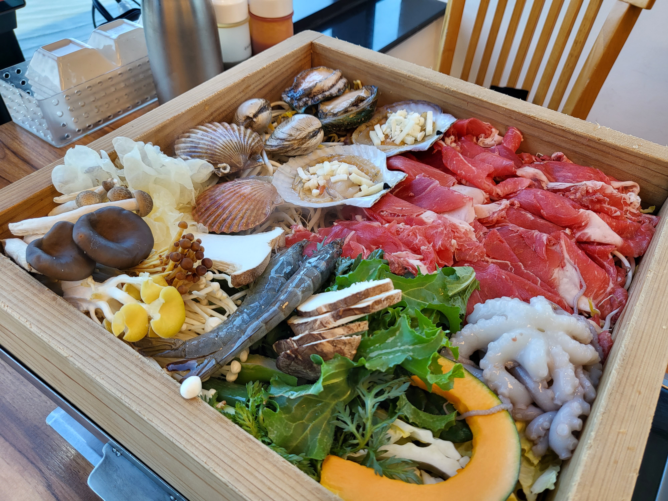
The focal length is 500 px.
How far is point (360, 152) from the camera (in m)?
0.416
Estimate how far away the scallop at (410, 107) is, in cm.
49.5
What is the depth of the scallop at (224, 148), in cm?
45.4
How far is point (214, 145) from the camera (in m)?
0.439
